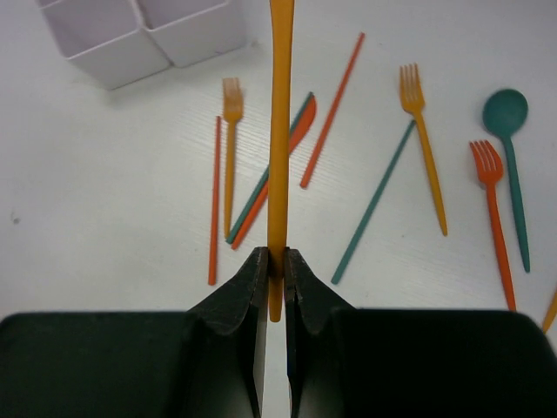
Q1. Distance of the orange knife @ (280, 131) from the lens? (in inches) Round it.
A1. 5

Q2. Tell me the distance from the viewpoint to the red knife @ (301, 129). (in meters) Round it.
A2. 0.37

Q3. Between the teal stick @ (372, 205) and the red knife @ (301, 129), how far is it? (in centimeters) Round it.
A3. 11

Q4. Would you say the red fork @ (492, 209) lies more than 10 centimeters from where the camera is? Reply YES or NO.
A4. YES

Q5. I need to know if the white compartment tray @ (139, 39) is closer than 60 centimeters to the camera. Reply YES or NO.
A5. YES

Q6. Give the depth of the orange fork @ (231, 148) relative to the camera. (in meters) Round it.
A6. 0.38

